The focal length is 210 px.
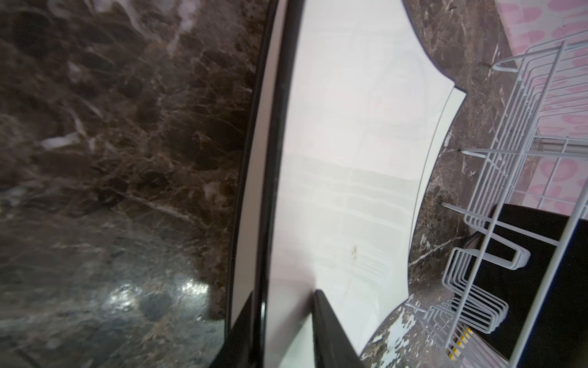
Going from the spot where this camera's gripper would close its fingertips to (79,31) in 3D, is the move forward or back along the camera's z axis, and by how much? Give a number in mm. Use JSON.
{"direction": "back", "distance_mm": 17}

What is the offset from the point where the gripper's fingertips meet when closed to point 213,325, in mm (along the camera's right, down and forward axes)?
(-49, 39, 45)

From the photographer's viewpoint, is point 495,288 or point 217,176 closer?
point 217,176

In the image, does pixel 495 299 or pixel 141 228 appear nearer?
pixel 141 228

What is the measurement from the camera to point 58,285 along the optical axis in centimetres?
9.1

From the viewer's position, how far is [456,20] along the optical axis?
210mm

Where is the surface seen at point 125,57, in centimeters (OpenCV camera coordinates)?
(-6.7, -4.9, 8.6)

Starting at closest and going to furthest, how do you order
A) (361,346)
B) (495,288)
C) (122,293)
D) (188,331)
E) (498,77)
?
(122,293)
(188,331)
(361,346)
(498,77)
(495,288)

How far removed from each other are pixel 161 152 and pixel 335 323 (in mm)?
102

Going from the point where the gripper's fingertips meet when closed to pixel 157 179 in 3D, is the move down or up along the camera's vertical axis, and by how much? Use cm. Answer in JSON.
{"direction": "up", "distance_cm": 5.3}

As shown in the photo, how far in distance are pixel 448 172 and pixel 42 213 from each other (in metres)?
0.39

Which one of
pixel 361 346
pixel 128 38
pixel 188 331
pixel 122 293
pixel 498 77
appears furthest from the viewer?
pixel 498 77

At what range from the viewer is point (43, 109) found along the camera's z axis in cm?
7.7

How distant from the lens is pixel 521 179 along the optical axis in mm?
558

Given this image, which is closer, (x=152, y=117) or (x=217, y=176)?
(x=152, y=117)

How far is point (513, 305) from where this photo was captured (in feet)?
1.00

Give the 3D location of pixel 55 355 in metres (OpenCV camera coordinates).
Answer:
(-0.109, 0.076, 0.097)

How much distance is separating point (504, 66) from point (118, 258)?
1.628 ft

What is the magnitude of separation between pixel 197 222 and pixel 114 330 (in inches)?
2.58

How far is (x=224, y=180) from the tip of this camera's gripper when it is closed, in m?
0.07

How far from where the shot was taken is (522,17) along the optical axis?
11.56 inches

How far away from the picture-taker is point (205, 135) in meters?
0.11

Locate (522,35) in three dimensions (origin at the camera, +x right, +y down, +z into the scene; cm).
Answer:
(36.6, -21.3, 31.8)

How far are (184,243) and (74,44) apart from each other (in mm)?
92

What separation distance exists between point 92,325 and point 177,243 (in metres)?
0.05

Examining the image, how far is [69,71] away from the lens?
78mm

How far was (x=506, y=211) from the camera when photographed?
0.34 m
